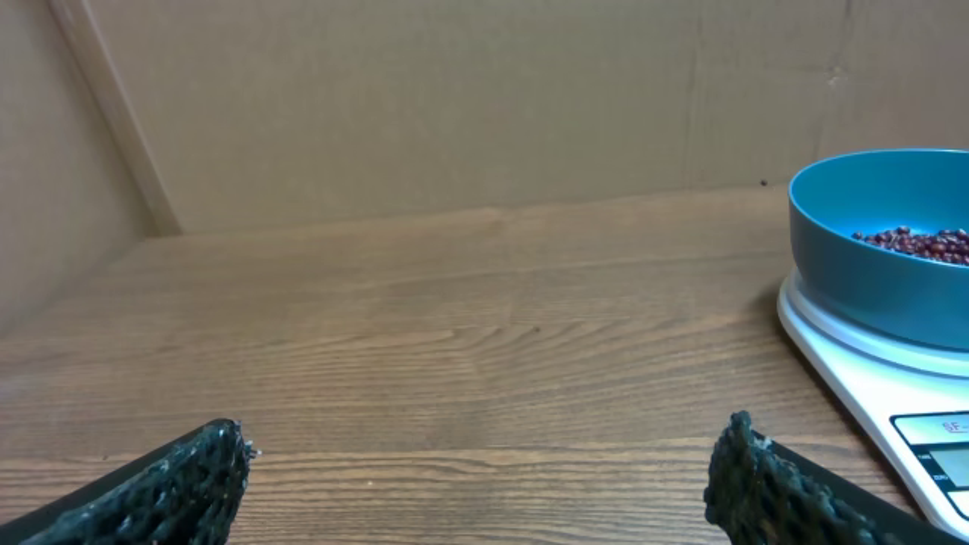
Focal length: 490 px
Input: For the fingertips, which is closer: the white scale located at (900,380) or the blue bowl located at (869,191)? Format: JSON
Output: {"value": "white scale"}
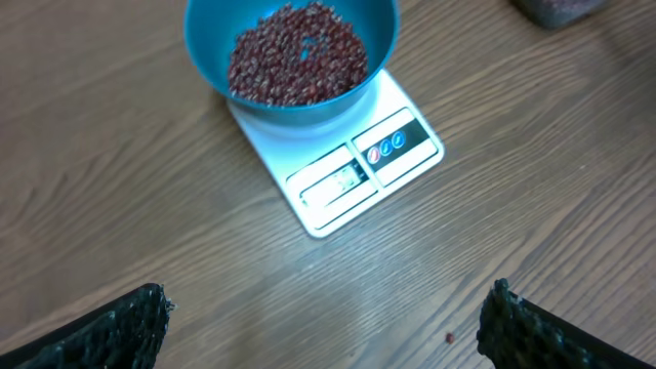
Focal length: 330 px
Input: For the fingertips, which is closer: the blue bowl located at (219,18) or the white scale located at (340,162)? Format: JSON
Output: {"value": "white scale"}
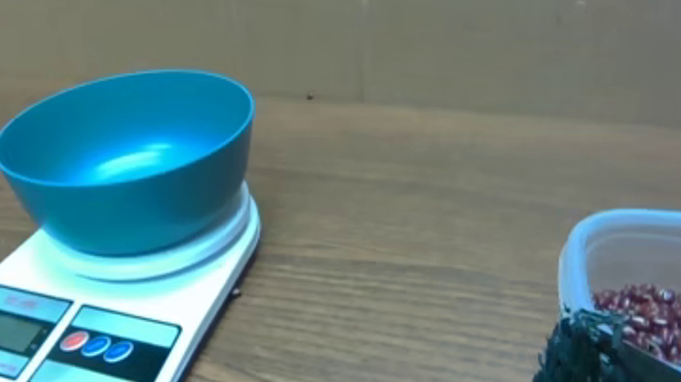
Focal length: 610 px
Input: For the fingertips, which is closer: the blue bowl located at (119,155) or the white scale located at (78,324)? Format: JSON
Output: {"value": "white scale"}
